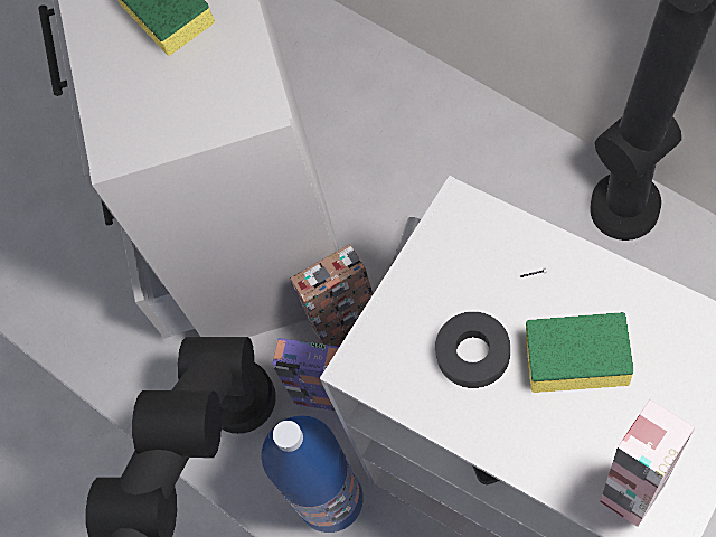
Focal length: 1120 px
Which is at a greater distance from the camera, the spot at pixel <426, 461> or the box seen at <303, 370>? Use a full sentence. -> Between the spot at pixel <426, 461> and the box seen at <303, 370>, the greater distance from the camera belongs to the box seen at <303, 370>.
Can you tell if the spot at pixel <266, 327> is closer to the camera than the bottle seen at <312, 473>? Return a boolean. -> False
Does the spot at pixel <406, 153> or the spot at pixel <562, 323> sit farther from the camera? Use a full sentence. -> In this photo, of the spot at pixel <406, 153> and the spot at pixel <562, 323>, the more distant one is the spot at pixel <406, 153>.
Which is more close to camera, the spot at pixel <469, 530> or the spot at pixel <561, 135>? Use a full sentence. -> When the spot at pixel <469, 530> and the spot at pixel <561, 135> are compared by distance to the camera, the closer is the spot at pixel <469, 530>.
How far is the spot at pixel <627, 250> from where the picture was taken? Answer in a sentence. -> The distance from the camera to the spot at pixel <627, 250> comes out to 1.56 meters.
